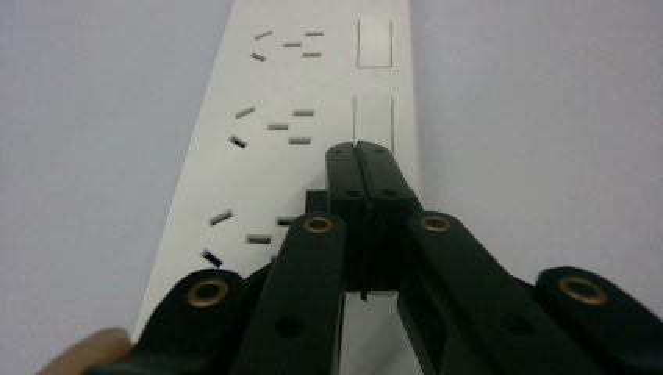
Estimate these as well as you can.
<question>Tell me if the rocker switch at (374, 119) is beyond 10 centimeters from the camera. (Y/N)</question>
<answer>Y</answer>
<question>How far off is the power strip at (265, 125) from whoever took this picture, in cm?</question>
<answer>13.5 centimeters</answer>
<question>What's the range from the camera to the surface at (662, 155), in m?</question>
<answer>0.137 meters</answer>
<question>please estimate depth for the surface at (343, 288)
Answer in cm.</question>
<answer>6.6 centimeters</answer>
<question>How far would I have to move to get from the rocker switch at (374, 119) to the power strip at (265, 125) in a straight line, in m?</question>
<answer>0.043 meters</answer>
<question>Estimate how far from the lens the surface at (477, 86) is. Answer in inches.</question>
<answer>6.3 inches</answer>
